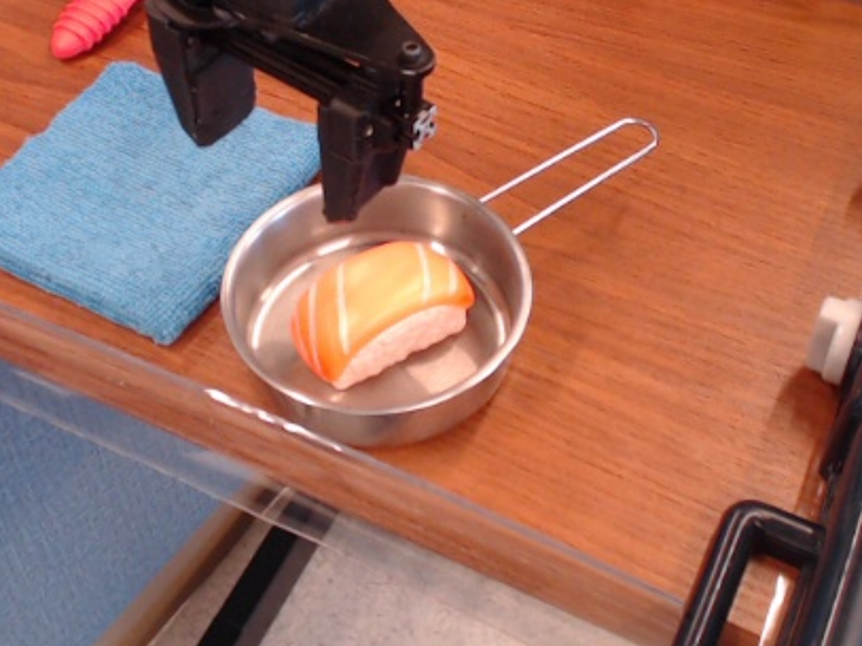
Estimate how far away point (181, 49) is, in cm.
36.9
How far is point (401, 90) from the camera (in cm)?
33.5
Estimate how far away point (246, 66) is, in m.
0.40
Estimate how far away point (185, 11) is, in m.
0.37
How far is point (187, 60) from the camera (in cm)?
37.3
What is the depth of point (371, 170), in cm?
37.2
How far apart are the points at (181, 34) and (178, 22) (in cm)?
0.4
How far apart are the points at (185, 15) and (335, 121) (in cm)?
6.1
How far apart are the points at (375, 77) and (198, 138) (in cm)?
8.2
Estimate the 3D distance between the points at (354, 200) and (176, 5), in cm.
7.5
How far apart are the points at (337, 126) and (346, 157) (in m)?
0.01
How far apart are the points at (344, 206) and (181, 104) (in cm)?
6.3
